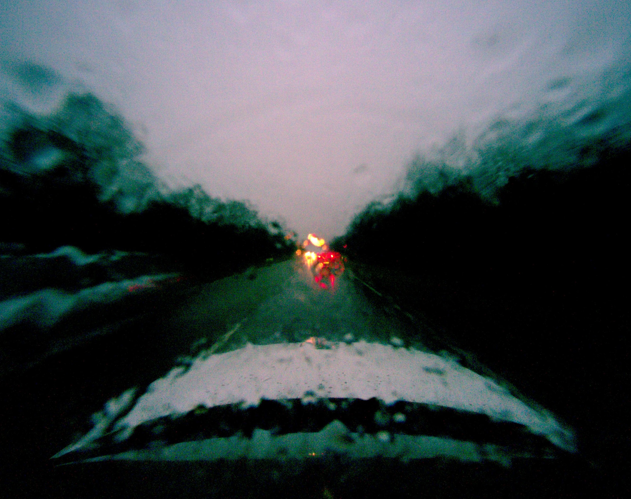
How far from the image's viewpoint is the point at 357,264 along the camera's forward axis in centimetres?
2490

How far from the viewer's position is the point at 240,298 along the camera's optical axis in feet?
25.8

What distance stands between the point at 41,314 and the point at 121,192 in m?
14.4

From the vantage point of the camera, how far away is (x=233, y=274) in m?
16.4

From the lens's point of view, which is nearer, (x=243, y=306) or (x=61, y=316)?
(x=61, y=316)

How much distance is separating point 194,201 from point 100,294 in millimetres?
26245

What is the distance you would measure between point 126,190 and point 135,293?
13716mm

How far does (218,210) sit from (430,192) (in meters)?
20.6

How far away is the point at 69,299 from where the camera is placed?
2881 mm

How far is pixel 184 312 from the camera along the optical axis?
17.1 ft

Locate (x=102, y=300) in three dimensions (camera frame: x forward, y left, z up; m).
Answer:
(3.20, 2.78, -0.66)

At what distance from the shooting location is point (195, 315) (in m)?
5.49

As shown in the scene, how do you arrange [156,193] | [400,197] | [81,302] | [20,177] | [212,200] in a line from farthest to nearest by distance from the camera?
[212,200] → [400,197] → [156,193] → [20,177] → [81,302]

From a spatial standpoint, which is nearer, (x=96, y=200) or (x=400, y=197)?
(x=96, y=200)

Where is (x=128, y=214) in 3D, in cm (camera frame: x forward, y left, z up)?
(1370, 1049, 190)

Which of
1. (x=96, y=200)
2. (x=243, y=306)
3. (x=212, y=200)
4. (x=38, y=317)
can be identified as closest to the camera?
(x=38, y=317)

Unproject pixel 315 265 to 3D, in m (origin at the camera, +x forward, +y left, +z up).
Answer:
(22.03, 0.04, -1.40)

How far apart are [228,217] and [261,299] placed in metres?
20.7

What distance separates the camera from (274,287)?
1068 cm

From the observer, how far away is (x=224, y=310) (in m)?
6.45

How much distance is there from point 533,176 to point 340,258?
21.1 m

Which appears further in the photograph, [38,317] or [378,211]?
[378,211]

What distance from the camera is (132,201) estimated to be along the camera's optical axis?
14.4 metres
